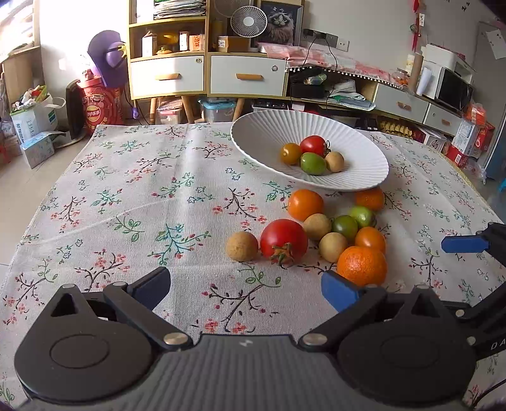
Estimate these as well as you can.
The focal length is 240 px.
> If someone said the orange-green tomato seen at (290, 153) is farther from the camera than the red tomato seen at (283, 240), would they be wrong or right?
right
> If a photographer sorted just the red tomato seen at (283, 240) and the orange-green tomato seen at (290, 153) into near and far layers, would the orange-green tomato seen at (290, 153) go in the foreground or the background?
the background
